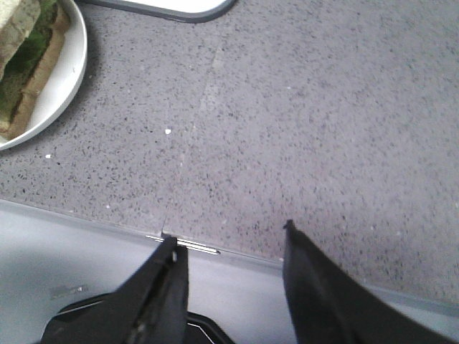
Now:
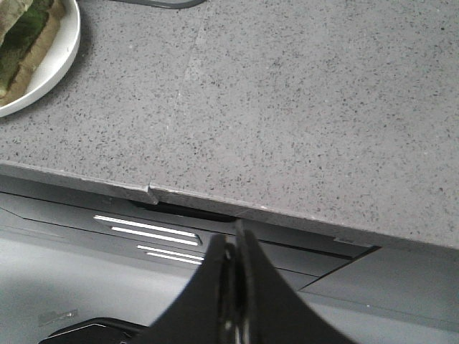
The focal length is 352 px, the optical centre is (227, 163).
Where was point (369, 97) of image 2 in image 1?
[400, 137]
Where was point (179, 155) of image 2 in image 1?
[194, 197]
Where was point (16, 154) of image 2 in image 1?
[23, 191]
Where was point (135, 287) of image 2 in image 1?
hidden
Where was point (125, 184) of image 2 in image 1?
[137, 229]
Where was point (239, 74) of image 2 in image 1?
[259, 105]
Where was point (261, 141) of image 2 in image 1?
[281, 184]
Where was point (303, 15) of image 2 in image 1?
[331, 35]
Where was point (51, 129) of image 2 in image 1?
[58, 163]
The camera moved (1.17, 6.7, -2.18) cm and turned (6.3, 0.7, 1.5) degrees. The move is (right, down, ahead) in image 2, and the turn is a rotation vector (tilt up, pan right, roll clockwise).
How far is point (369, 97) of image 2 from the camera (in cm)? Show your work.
Same point in image 1: (400, 137)
Lens distortion: small
Without the rotation = (400, 137) rotated by (-6.3, -0.7, -1.5) degrees = (394, 171)
Disparity in y = 171 − 97 = 74 px
Pixels from centre = 171 − 163 = 8 px
Depth = (focal length × move down − pixels from centre × move ahead) ÷ disparity = (352 × 6.7 − 8 × (-2.18)) ÷ 74 = (2358.4 − (-17.44)) ÷ 74 = 2375.84 ÷ 74 = 32.1 cm
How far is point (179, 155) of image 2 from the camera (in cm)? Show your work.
Same point in image 1: (194, 197)
Lens distortion: small
Without the rotation = (194, 197) rotated by (-6.3, -0.7, -1.5) degrees = (190, 238)
Disparity in y = 238 − 155 = 83 px
Pixels from centre = 238 − 163 = 75 px
Depth = (focal length × move down − pixels from centre × move ahead) ÷ disparity = (352 × 6.7 − 75 × (-2.18)) ÷ 83 = (2358.4 − (-163.5)) ÷ 83 = 2521.9 ÷ 83 = 30.4 cm
